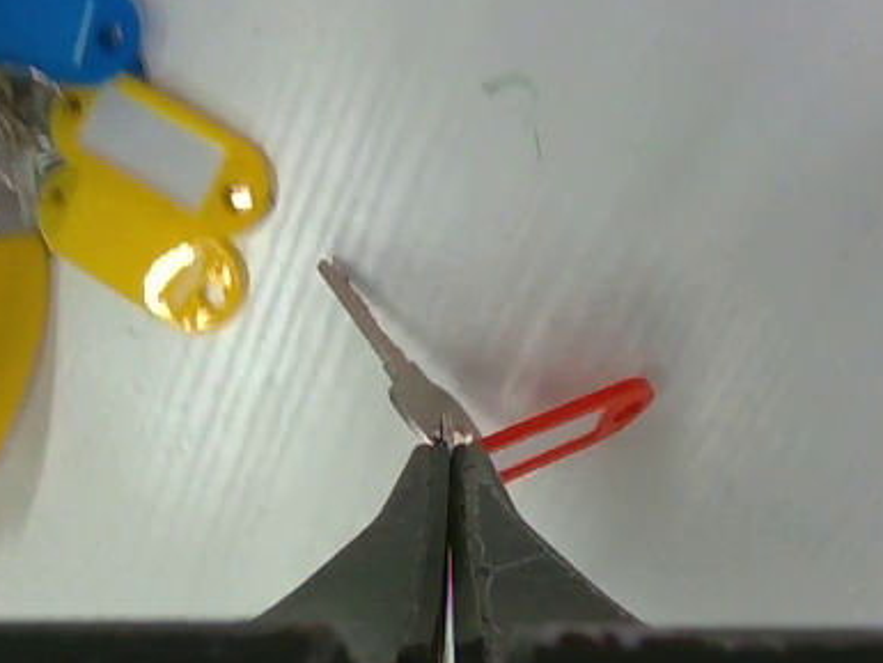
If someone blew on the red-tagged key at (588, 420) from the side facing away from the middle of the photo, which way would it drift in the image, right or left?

Left

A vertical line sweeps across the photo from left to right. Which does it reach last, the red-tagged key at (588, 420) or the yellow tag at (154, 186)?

The red-tagged key

